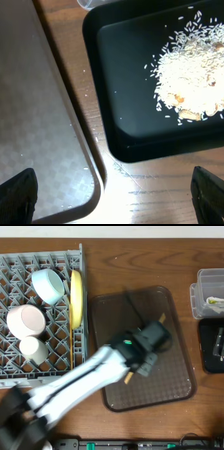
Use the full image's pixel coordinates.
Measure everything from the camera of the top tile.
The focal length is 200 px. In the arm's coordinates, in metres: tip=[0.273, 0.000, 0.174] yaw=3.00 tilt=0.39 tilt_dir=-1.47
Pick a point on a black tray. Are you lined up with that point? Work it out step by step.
Black tray: at (118, 93)
Going straight down, the gripper lands at: (123, 129)
Error right in the image ~ -0.007 m
Error up in the image ~ 0.049 m
Image right, in the arm's axes = (cos(yaw), sin(yaw)) = (cos(3.00), sin(3.00)) = (-0.990, 0.141)
Image up, in the arm's axes = (-sin(yaw), cos(yaw)) = (-0.141, -0.990)
Move = error right * image right + error up * image up = -0.007 * (-0.990, 0.141) + 0.049 * (-0.141, -0.990) = (0.000, -0.049) m
Goal = tip + move = (0.273, 0.000) + (0.000, -0.049) = (0.273, -0.049) m
Length of the move = sqrt(0.000**2 + (-0.049)**2) = 0.049 m
Lined up (within 0.02 m)? 0.049 >= 0.02, so no
